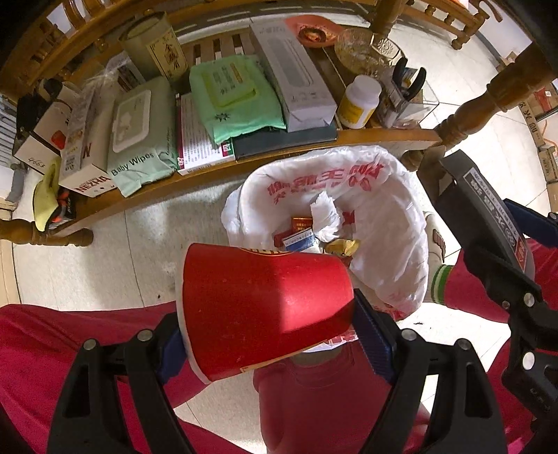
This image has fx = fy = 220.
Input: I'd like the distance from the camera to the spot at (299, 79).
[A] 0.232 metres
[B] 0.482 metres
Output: A
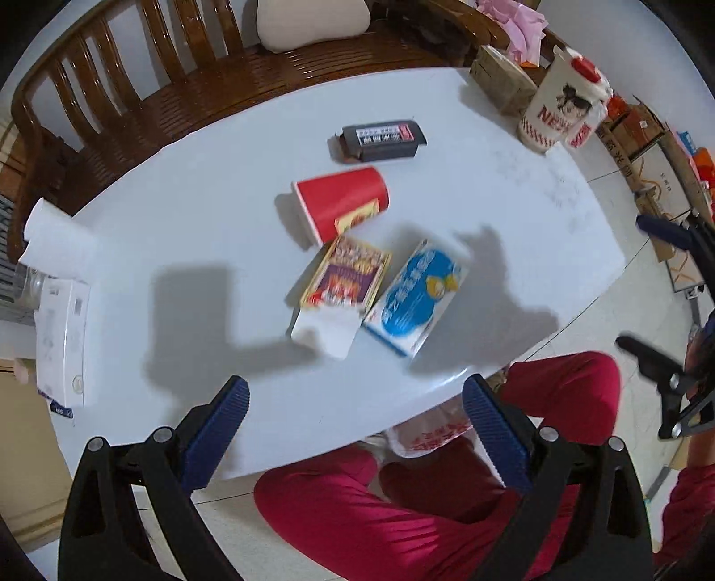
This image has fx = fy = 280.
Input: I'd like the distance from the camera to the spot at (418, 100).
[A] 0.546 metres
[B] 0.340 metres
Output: B
